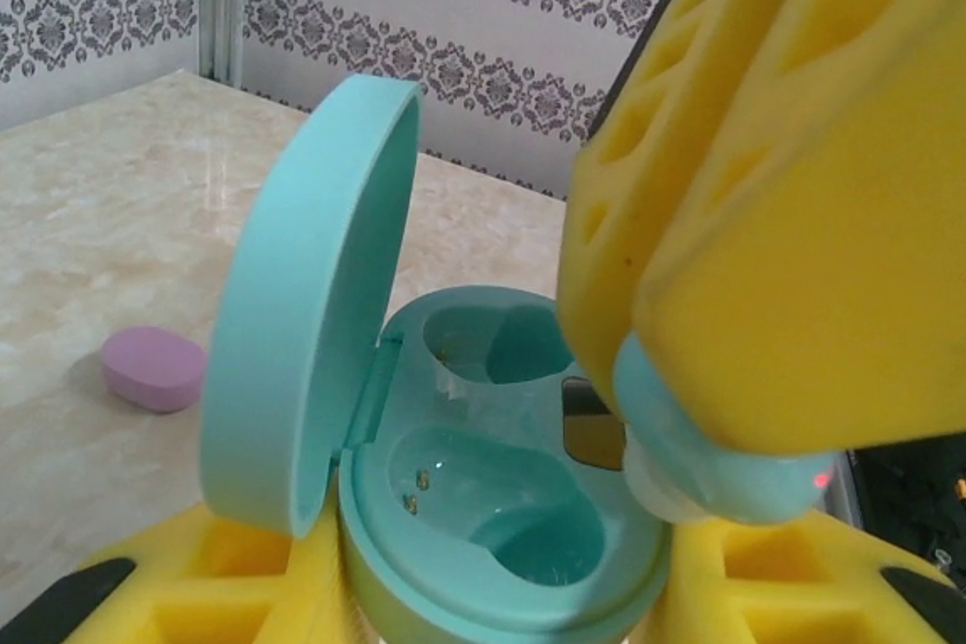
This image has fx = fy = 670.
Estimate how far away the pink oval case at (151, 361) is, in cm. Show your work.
Real size ≈ 4.8 cm
Endpoints: (144, 407), (158, 327)
Apparent size = √((158 − 144)² + (407 − 327)²) = 81 px
Depth = focal length × real size / apparent size = 670 × 4.8 / 81 = 39.7 cm
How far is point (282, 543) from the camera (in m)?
0.07
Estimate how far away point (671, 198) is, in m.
0.07
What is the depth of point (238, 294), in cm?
5.6
